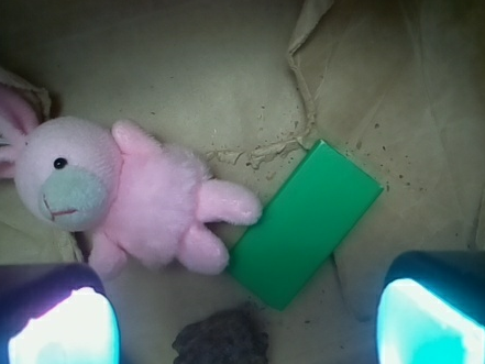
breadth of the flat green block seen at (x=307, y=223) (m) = 0.03
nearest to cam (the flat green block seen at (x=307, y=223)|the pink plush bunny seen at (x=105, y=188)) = pink plush bunny
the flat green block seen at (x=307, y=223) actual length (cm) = 6
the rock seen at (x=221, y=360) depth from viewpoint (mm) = 130
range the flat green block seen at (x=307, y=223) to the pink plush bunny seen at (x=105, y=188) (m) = 0.07
